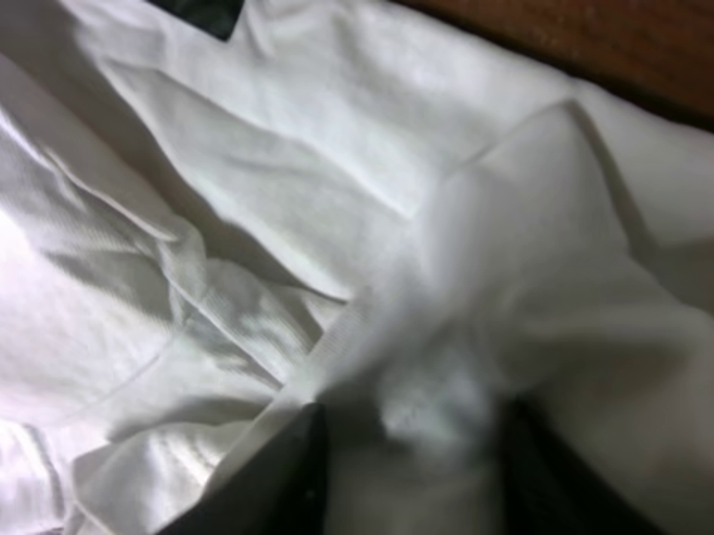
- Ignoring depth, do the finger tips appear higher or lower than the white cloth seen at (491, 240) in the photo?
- Lower.
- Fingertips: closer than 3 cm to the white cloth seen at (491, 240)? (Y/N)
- N.
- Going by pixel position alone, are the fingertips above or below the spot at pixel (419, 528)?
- Above.
